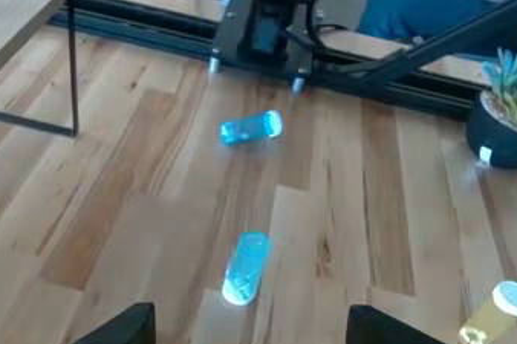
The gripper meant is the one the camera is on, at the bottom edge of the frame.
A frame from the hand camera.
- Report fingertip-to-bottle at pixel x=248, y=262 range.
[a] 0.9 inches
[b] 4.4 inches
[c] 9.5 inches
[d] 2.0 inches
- c
